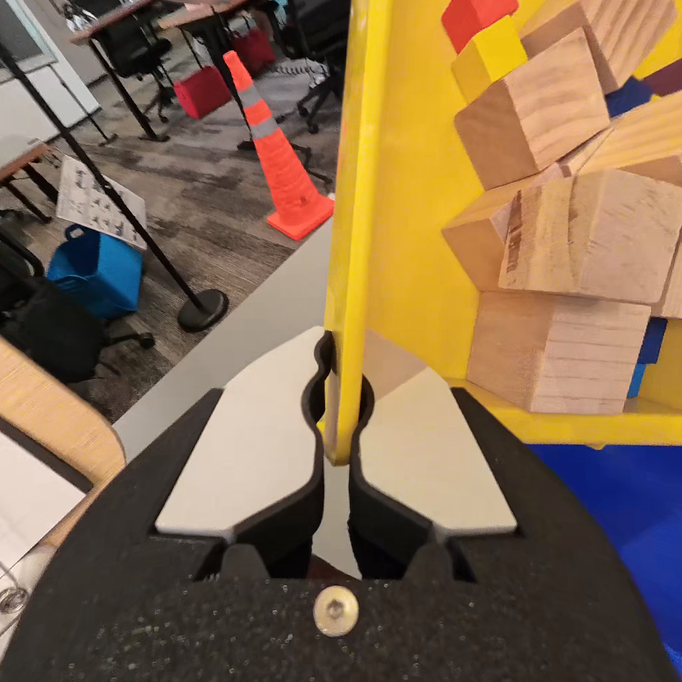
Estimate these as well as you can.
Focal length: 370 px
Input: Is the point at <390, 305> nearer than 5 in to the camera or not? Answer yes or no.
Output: No.
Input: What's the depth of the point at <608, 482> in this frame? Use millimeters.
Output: 231 mm.
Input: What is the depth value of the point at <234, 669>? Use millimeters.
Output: 42 mm.
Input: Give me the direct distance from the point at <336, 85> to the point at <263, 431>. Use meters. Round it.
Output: 2.98 m.
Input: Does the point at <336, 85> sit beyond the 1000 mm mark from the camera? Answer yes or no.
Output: Yes.
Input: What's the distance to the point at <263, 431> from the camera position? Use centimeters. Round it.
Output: 8 cm.
